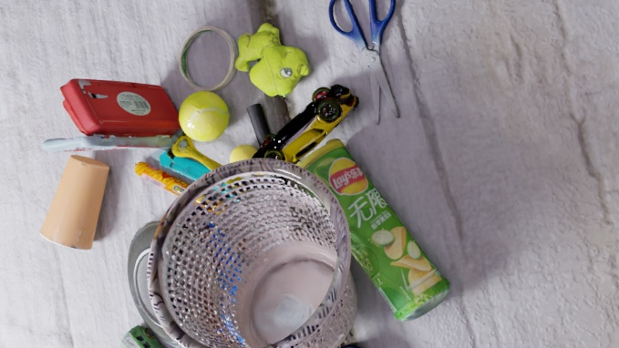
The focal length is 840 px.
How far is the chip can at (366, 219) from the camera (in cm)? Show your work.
Edges: (312, 152), (430, 310)
Real size parallel to the image plane: about 22.7 cm
Size in pixels = sqrt((430 - 312)^2 + (310 - 152)^2) = 197 px
Depth = focal length * real size / size in pixels = 840 * 22.7 / 197 = 96.8 cm
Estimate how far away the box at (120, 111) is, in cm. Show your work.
Edges: (45, 141), (177, 137)
Real size parallel to the image plane: about 17.1 cm
Size in pixels = sqrt((177 - 45)^2 + (141 - 137)^2) = 132 px
Depth = focal length * real size / size in pixels = 840 * 17.1 / 132 = 108.8 cm
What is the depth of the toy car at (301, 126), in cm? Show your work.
Edges: (273, 158), (348, 87)
Real size parallel to the image plane: about 12.4 cm
Size in pixels = sqrt((348 - 273)^2 + (158 - 87)^2) = 103 px
Depth = focal length * real size / size in pixels = 840 * 12.4 / 103 = 101.1 cm
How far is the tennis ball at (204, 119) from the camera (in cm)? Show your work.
Edges: (178, 116), (230, 116)
Real size parallel to the image plane: about 6.7 cm
Size in pixels = 230 - 178 = 52 px
Depth = focal length * real size / size in pixels = 840 * 6.7 / 52 = 108.2 cm
